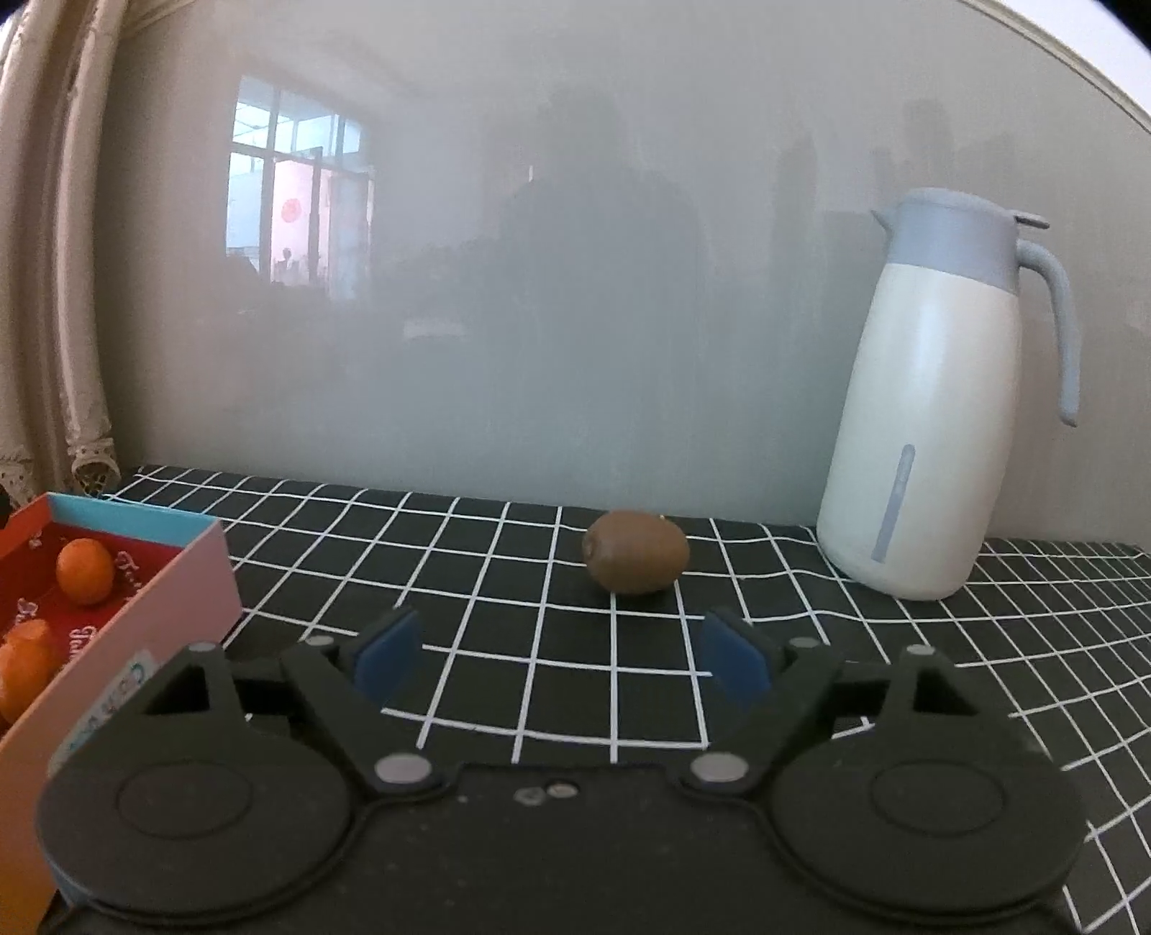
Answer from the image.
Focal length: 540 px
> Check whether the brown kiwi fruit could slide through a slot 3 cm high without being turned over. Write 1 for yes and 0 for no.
0
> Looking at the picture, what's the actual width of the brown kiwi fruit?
approximately 6.0 cm
